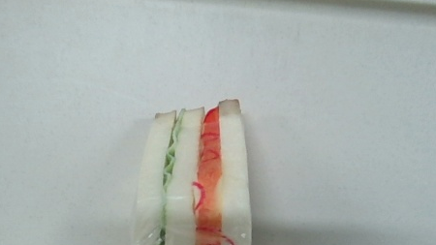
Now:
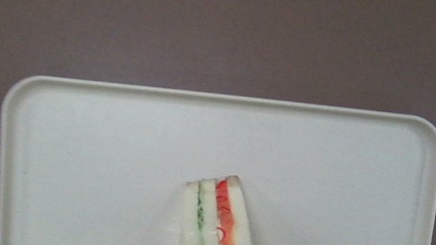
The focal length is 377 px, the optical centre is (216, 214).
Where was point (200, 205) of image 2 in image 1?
[171, 148]
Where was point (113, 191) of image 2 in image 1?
[47, 139]
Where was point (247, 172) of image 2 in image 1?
[250, 105]
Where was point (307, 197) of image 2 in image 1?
[341, 141]
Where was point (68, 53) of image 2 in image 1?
out of view
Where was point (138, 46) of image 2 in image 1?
out of view
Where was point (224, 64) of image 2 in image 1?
out of view
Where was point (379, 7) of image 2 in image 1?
out of view
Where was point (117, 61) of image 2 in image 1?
out of view
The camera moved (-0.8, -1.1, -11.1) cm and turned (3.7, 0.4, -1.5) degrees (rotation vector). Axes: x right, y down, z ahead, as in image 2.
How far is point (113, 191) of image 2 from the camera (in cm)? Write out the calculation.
Same point in image 1: (47, 139)
Lens distortion: small
Corrected for the turn = (47, 139) rotated by (-3.7, -0.4, 1.5) degrees = (47, 159)
Disparity in x = 47 - 113 = -66 px
Pixels from centre = 47 - 216 = -169 px
Depth = (focal length * move right - pixels from centre * move ahead) / disparity = (377 * (-0.8) - (-169) * (-11.1)) / (-66) = (-301.6 - 1875.9) / (-66) = -2177.5 / (-66) = 33.0 cm
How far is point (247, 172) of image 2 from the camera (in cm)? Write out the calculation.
Same point in image 1: (250, 105)
Lens distortion: small
Corrected for the turn = (250, 105) rotated by (-3.7, -0.4, 1.5) degrees = (249, 132)
Disparity in y = 132 - 172 = -40 px
Pixels from centre = 132 - 214 = -82 px
Depth = (focal length * move down - pixels from centre * move ahead) / disparity = (377 * (-1.1) - (-82) * (-11.1)) / (-40) = (-414.7 - 910.2) / (-40) = -1324.9 / (-40) = 33.1 cm
